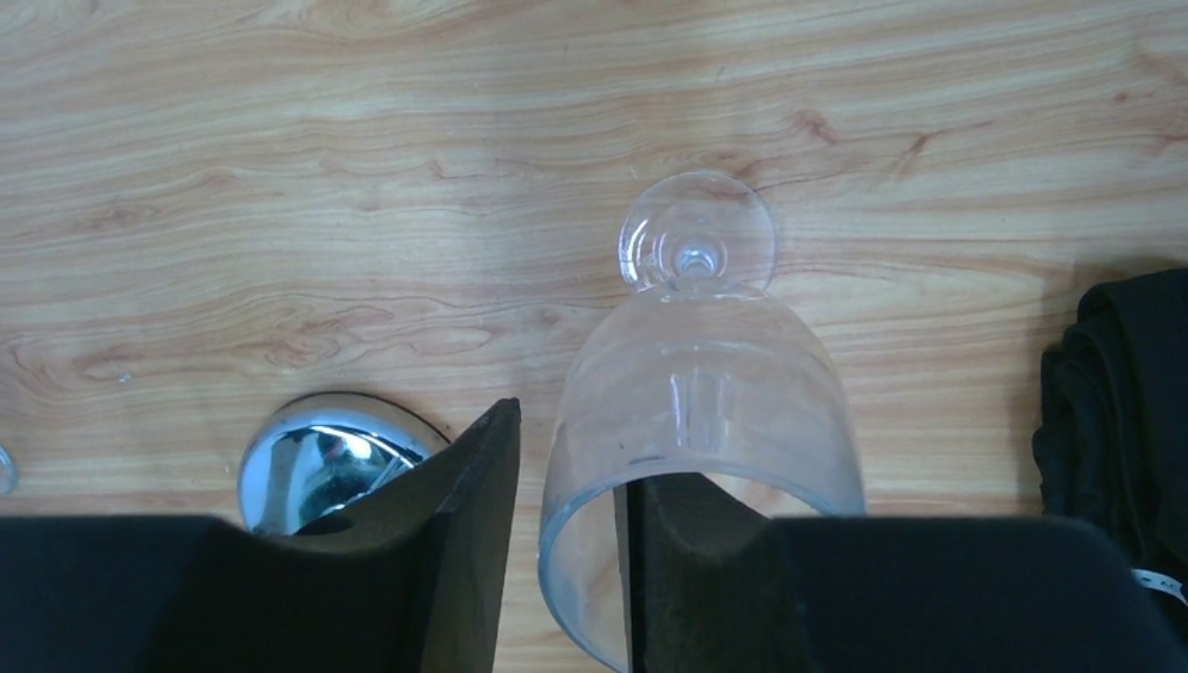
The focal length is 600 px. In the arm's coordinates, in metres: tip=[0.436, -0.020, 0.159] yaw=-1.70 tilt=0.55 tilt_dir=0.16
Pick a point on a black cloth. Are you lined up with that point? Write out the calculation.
Black cloth: at (1111, 438)
Spot straight below the gripper: (626, 278)
Error right in the picture ≈ 0.185 m
Error up in the picture ≈ -0.043 m
Picture right, in the arm's axes = (cos(yaw), sin(yaw)) = (cos(-1.70), sin(-1.70)) = (-0.129, -0.992)
Picture up, in the arm's axes = (-sin(yaw), cos(yaw)) = (0.992, -0.129)
Move = error right × picture right + error up × picture up = 0.185 × (-0.129, -0.992) + (-0.043) × (0.992, -0.129) = (-0.067, -0.178) m
Goal = tip + move = (0.436, -0.020) + (-0.067, -0.178) = (0.369, -0.198) m
Length of the move = √((-0.067)² + (-0.178)²) = 0.190 m
Lined up (within 0.02 m)? 0.190 ≥ 0.02, so no
